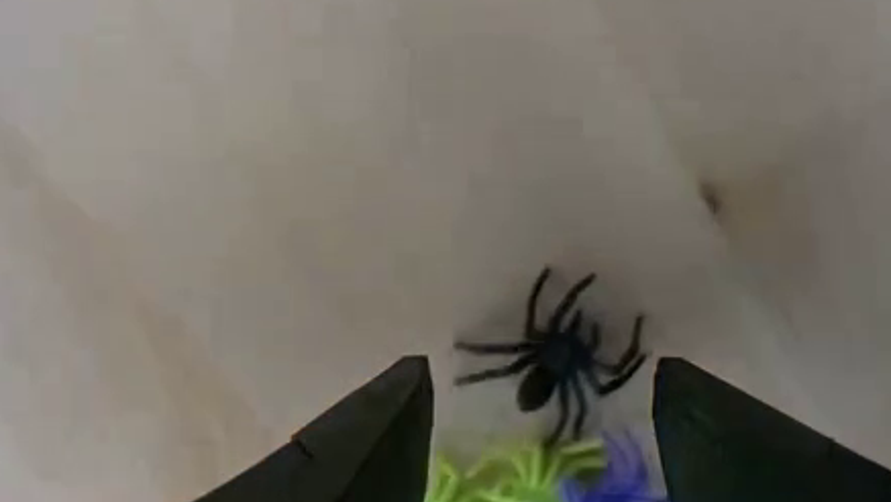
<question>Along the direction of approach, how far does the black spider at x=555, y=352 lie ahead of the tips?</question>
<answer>12 mm.</answer>
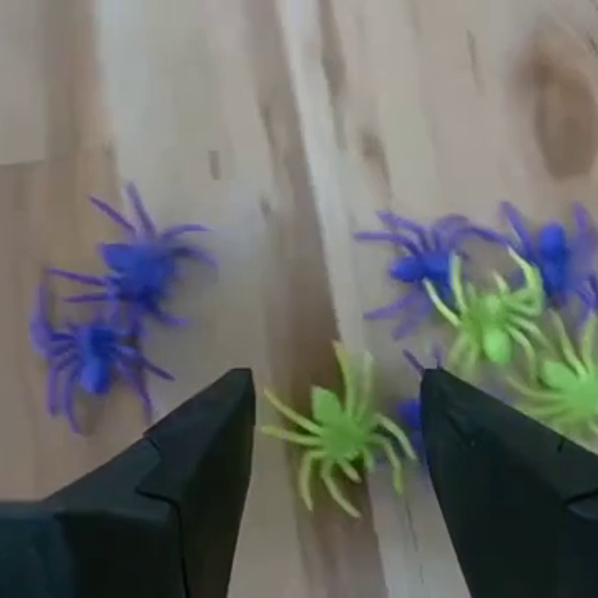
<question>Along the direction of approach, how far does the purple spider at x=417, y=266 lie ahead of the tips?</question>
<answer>24 mm.</answer>
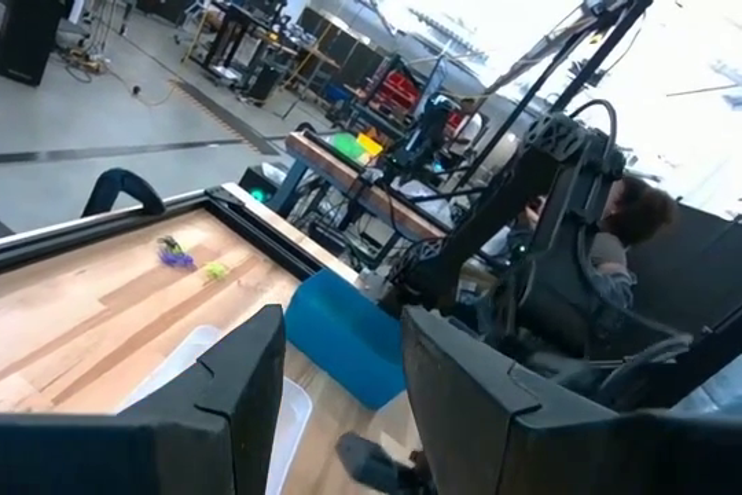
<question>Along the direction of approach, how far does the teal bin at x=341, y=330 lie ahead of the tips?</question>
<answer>384 mm.</answer>
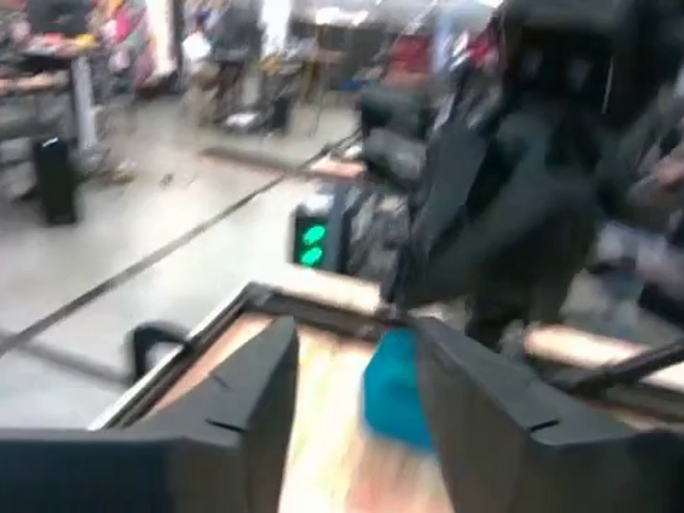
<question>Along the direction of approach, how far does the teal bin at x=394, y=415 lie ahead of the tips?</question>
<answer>325 mm.</answer>
